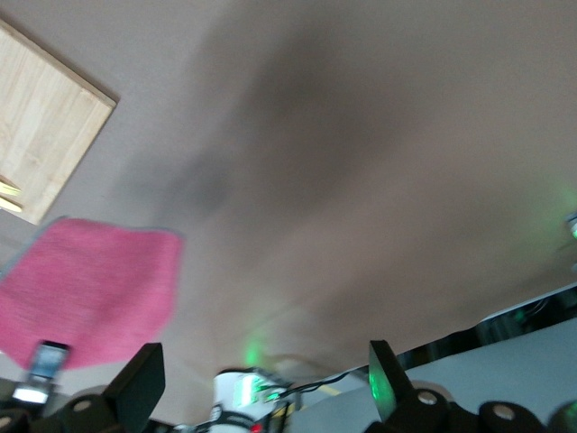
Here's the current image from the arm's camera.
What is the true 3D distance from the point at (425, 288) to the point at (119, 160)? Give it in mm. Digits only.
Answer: 616
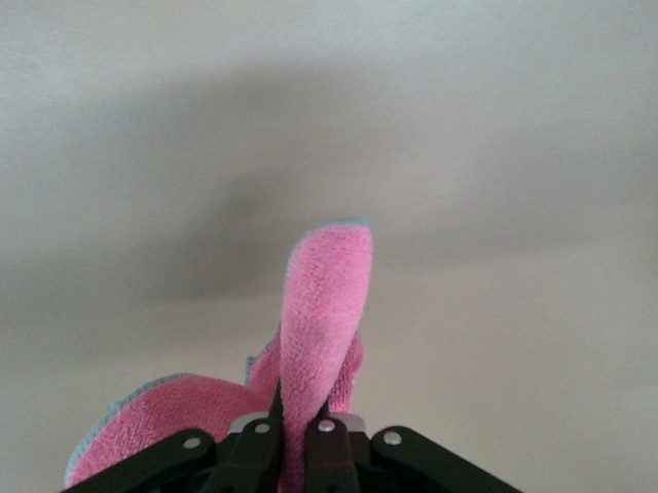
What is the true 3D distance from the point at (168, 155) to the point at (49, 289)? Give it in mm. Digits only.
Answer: 191
